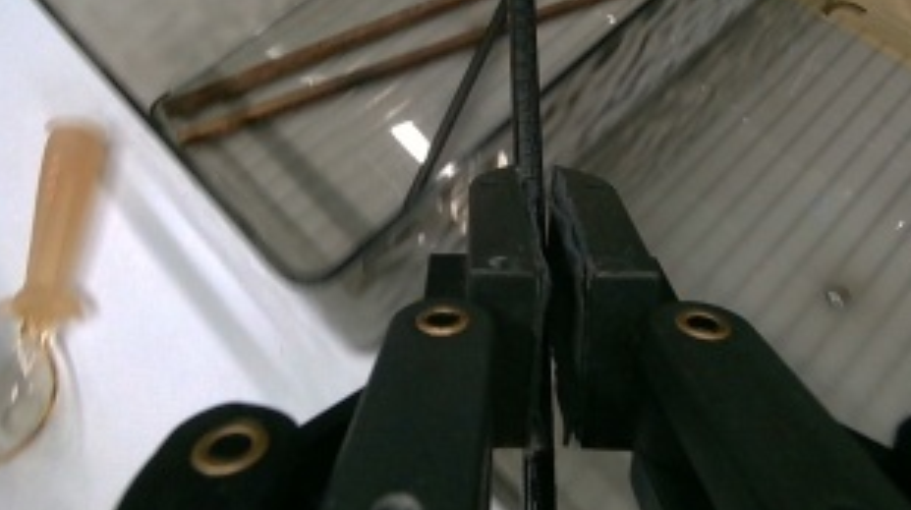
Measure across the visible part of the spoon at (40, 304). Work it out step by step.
Real size ≈ 2.3 cm
Edge pixels: (12, 295), (77, 316)
Size in the image = sqrt((77 - 12)^2 + (316 - 295)^2) = 68 px
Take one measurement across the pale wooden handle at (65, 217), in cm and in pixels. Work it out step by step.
Real size ≈ 7.8 cm
Edge pixels: (39, 324), (88, 127)
Size in the image = sqrt((88 - 39)^2 + (324 - 127)^2) = 203 px
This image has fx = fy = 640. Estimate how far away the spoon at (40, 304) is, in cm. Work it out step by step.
Distance = focal length * real size / size in the image = 640 * 2.3 / 68 = 21.6 cm
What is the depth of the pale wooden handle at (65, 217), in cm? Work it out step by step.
Distance = focal length * real size / size in the image = 640 * 7.8 / 203 = 24.6 cm
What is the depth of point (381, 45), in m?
0.281
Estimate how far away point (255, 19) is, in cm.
28.6
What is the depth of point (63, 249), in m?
0.238
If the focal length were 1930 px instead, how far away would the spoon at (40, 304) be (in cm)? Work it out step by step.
Distance = focal length * real size / size in the image = 1930 * 2.3 / 68 = 65.3 cm
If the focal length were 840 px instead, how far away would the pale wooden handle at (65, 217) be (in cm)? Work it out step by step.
Distance = focal length * real size / size in the image = 840 * 7.8 / 203 = 32.3 cm
